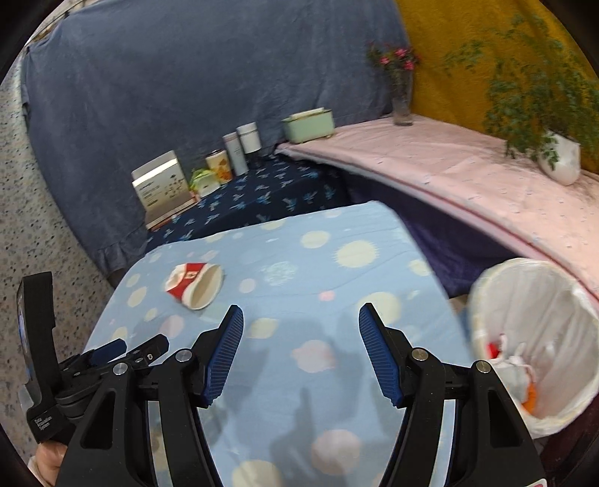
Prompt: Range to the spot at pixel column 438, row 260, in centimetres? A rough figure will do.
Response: Approximately 64 cm.

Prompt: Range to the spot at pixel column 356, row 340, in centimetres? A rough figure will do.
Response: Approximately 24 cm.

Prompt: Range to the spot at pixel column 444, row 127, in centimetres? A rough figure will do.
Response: Approximately 78 cm.

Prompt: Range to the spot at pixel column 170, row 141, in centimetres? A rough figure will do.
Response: Approximately 76 cm.

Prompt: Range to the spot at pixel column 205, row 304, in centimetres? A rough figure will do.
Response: Approximately 33 cm.

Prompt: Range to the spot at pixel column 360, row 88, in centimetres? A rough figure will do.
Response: Approximately 92 cm.

